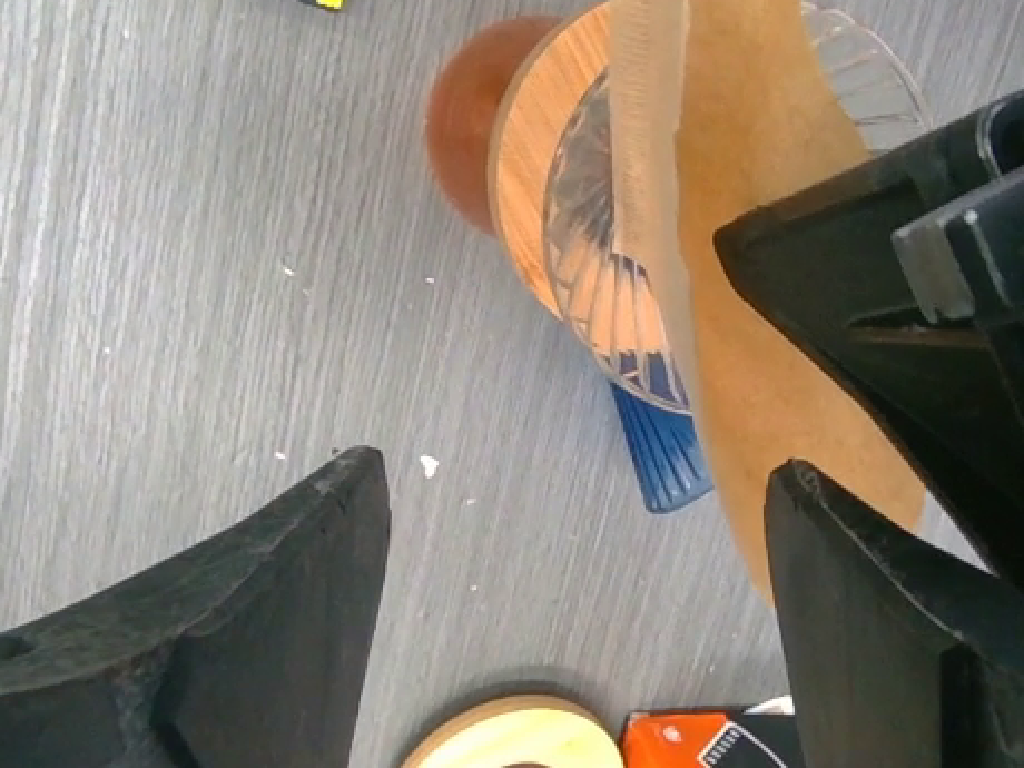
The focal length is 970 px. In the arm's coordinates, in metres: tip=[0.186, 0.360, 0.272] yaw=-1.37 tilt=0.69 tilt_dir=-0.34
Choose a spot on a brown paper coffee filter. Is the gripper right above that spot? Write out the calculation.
Brown paper coffee filter: pixel (733, 130)
Where the gripper would land: (329, 220)
Offset right in the picture ~ 0.034 m
Offset up in the picture ~ 0.049 m
Picture right, in the arm's axes = (cos(yaw), sin(yaw)) = (cos(-1.37), sin(-1.37)) = (0.199, -0.980)
Picture up, in the arm's axes = (-sin(yaw), cos(yaw)) = (0.980, 0.199)
Move = offset right * picture right + offset up * picture up = 0.034 * (0.199, -0.980) + 0.049 * (0.980, 0.199) = (0.055, -0.024) m
Target = tip + move = (0.186, 0.360) + (0.055, -0.024) = (0.241, 0.336) m
Length of the move = sqrt(0.055**2 + (-0.024)**2) = 0.060 m
Lined up (within 0.02 m)? 0.060 >= 0.02, so no
